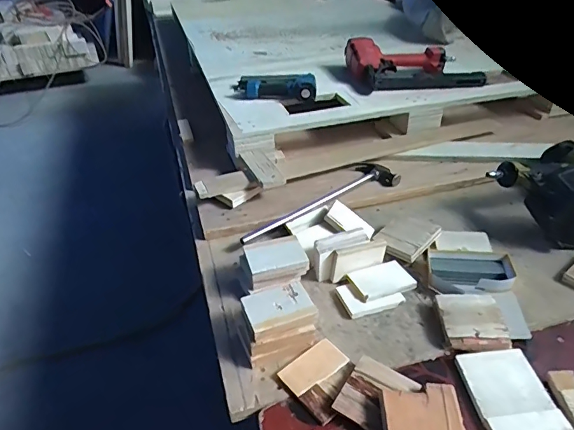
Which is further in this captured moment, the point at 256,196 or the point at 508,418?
the point at 256,196

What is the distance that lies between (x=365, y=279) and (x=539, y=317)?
0.25 m

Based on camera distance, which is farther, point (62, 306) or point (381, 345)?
point (62, 306)

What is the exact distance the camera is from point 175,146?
3.718ft

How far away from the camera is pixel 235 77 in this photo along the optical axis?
3.765ft

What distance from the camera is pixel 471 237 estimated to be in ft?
2.50

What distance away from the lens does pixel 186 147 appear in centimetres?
106.4

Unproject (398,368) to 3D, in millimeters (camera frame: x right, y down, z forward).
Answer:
(147, 203, 591)

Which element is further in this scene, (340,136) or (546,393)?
(340,136)

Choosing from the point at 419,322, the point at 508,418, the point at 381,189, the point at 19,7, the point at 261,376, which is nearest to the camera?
the point at 508,418

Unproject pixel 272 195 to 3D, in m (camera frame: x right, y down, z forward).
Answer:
(-0.028, -0.038, 0.873)

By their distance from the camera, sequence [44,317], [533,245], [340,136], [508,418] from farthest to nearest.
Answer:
[44,317] → [340,136] → [533,245] → [508,418]

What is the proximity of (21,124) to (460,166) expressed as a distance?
2077mm

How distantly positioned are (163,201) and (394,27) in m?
1.08

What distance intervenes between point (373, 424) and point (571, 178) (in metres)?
0.51

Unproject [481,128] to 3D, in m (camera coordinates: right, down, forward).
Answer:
(0.460, -0.206, 1.059)

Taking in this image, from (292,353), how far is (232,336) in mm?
98

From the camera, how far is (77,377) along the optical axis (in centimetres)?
126.4

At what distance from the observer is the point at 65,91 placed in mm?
2398

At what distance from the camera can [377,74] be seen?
1077 mm

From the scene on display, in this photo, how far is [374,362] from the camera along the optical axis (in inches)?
22.66

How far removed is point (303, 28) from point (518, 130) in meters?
0.80

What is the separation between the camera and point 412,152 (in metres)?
1.00
